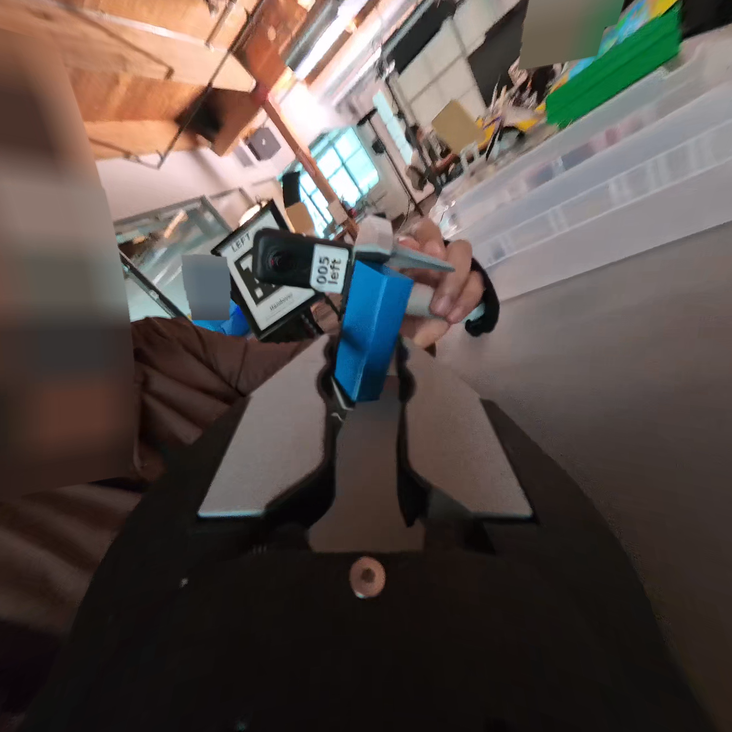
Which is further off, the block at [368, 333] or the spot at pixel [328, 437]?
block at [368, 333]
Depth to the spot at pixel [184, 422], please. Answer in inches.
15.9
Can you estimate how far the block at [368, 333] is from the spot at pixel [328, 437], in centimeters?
6.8
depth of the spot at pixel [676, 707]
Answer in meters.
0.041
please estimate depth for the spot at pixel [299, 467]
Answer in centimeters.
7.2
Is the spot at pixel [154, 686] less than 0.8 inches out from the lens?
nope
